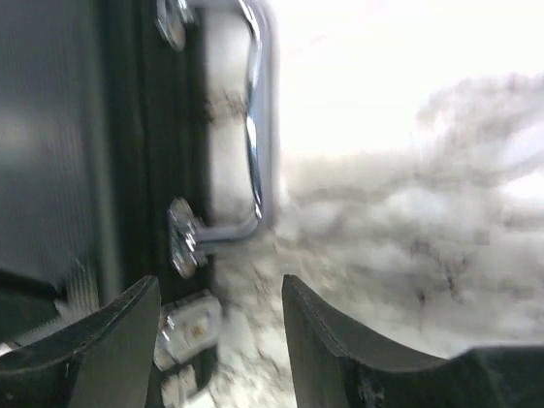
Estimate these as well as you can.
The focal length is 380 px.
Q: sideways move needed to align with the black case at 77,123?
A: Left 6.1 cm
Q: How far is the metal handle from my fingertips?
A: About 3.5 cm
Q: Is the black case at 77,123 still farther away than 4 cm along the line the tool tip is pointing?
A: Yes
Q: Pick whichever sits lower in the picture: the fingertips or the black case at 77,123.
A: The fingertips
